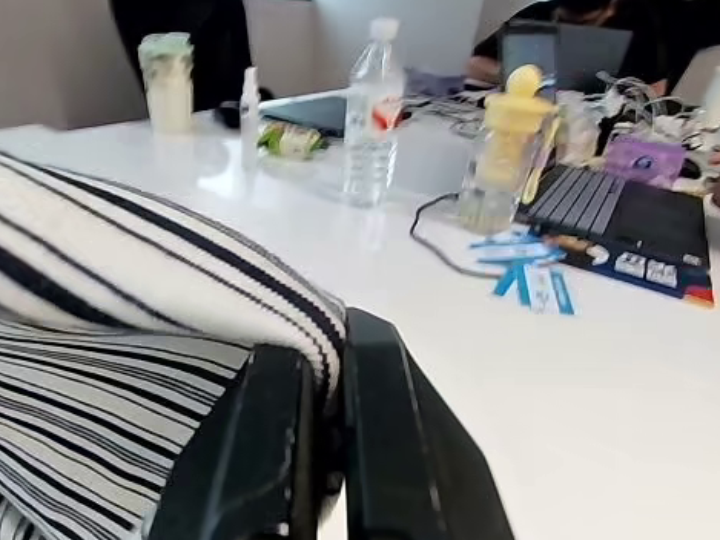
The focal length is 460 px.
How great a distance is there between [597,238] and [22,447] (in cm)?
60.7

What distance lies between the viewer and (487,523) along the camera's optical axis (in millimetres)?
55

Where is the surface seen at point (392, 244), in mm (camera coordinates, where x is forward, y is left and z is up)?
(537, -36, 29)

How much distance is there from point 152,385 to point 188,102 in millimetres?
826

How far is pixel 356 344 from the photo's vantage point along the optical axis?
0.078 meters

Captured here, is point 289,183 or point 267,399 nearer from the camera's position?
point 267,399

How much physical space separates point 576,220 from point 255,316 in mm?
618

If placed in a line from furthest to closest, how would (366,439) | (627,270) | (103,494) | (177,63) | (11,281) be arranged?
1. (177,63)
2. (627,270)
3. (103,494)
4. (11,281)
5. (366,439)

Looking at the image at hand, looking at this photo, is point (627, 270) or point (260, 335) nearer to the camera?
point (260, 335)

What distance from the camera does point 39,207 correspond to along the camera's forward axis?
0.089 m

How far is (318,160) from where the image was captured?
0.770m

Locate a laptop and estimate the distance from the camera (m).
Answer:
[613, 212], 0.659 m

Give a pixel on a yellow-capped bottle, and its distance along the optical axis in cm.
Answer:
[508,151], 54.5 cm

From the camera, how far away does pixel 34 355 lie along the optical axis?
0.382 ft

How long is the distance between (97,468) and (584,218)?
2.070 feet

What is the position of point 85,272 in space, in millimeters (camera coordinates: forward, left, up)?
(84, 51, 0)

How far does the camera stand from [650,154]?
0.797m

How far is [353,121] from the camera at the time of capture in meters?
0.580

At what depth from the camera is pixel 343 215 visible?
59.6 cm

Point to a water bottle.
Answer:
[373, 112]
